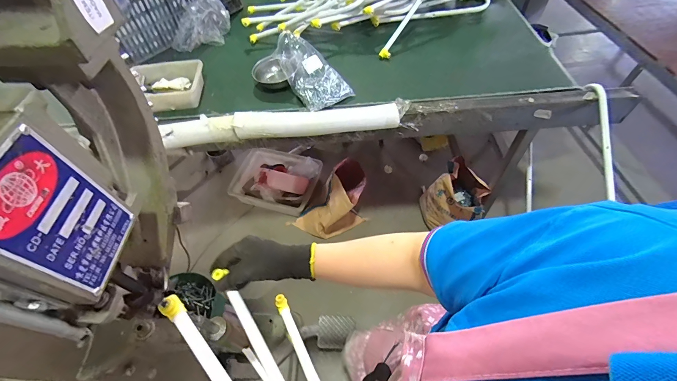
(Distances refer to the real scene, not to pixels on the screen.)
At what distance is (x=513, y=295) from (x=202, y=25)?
135.2cm

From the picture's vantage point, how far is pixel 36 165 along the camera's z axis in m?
0.187

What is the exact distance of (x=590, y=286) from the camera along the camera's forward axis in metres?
0.184

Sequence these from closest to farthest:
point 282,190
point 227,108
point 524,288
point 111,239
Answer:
point 524,288 < point 111,239 < point 227,108 < point 282,190

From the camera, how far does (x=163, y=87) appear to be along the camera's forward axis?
951 millimetres

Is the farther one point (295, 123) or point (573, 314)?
point (295, 123)

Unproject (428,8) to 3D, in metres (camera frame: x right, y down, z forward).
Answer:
(0.388, -0.784, 1.315)

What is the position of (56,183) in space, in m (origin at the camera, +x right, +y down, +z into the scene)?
(-0.185, -0.004, 0.200)

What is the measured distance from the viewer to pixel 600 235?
0.198 meters

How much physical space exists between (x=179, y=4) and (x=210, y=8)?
0.109 m

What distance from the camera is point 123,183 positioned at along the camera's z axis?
291 mm

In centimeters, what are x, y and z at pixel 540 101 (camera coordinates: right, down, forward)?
(63.3, -27.9, 95.5)

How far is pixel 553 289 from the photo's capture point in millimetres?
199

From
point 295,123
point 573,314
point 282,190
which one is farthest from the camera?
point 282,190

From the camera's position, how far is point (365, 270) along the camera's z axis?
1.374 ft

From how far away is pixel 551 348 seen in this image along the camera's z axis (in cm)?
18.3

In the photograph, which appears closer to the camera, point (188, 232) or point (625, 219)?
point (625, 219)

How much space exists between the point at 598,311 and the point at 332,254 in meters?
0.294

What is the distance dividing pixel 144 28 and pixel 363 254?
3.980 ft

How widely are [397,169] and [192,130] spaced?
4.541 feet

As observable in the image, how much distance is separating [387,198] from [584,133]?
128.7 centimetres

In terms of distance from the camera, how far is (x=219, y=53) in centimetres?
116.3

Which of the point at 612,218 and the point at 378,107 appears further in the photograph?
the point at 378,107
